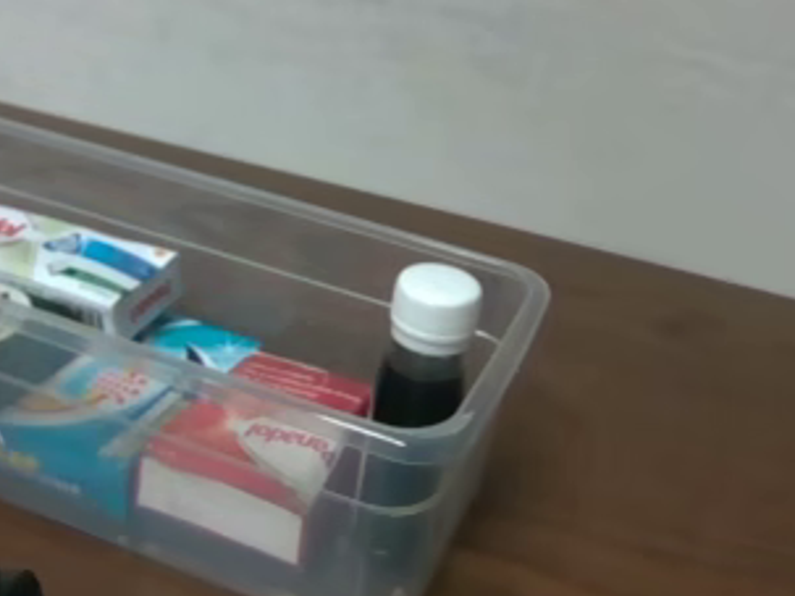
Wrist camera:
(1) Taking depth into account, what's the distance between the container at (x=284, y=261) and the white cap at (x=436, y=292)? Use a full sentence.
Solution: In the real scene, the container at (x=284, y=261) and the white cap at (x=436, y=292) are separated by 0.120 metres, point to point.
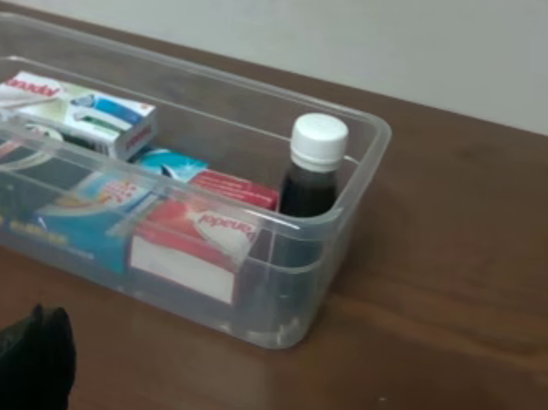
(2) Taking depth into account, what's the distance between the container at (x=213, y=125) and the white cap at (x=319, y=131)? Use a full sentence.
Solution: In the real scene, the container at (x=213, y=125) and the white cap at (x=319, y=131) are separated by 0.127 metres, point to point.
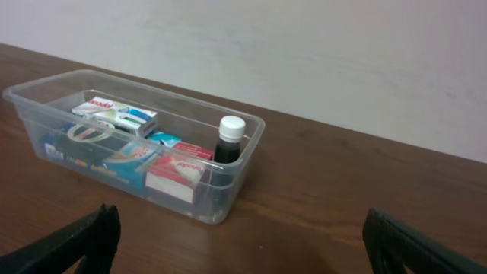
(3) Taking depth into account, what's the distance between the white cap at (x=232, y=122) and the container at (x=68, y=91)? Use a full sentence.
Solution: In the real scene, the white cap at (x=232, y=122) and the container at (x=68, y=91) are separated by 0.280 metres, point to point.
